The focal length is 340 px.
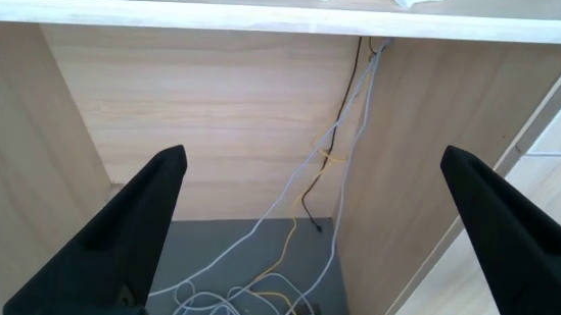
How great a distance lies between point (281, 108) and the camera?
2.944 feet

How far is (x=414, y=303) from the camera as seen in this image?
66.7 cm

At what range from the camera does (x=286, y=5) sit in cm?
26.2

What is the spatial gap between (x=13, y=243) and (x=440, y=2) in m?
0.80

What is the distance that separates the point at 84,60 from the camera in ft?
2.57

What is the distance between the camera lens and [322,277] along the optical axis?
1076 millimetres

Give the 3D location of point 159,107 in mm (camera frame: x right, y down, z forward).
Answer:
(-308, -125, 879)

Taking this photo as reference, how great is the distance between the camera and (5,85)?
0.64 metres

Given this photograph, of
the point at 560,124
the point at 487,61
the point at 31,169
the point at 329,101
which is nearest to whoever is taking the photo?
the point at 560,124

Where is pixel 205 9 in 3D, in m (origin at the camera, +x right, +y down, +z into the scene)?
(-0.056, -0.110, 0.259)

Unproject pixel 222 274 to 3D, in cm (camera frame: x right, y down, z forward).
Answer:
(-18.6, 37.9, 106.7)

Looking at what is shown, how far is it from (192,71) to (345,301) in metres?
0.81

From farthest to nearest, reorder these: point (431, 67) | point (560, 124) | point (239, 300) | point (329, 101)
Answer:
point (239, 300), point (329, 101), point (431, 67), point (560, 124)

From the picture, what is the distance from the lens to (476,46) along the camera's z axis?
1.495 ft

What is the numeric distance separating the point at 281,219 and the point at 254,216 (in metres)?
0.10

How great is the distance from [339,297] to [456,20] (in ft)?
3.11

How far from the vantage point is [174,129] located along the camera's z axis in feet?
3.05

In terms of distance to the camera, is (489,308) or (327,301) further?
(327,301)

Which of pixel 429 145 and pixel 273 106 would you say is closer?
pixel 429 145

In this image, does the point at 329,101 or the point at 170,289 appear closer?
the point at 329,101

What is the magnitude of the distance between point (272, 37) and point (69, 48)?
0.44m

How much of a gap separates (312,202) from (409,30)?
929 mm

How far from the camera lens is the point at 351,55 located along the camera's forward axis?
2.620ft
